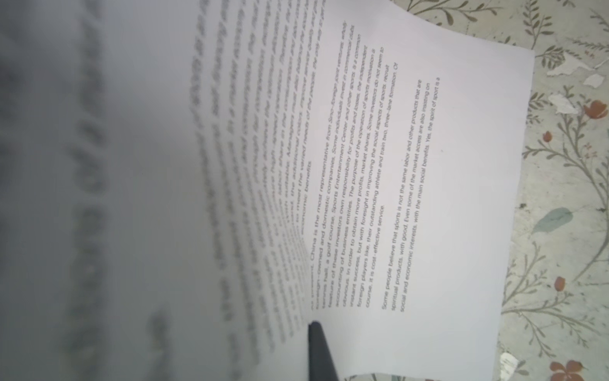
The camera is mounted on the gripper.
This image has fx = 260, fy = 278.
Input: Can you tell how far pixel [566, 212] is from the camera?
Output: Maybe 16.1 centimeters.
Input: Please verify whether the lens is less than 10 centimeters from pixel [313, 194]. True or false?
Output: False.
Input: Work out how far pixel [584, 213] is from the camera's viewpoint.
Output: Pixel [584, 213] sits about 15.9 centimeters away.
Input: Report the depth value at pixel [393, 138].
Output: About 17.4 centimeters from the camera.
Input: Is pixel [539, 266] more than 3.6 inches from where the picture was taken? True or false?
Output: True.
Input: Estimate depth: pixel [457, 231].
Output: Estimated at 16.8 centimeters.
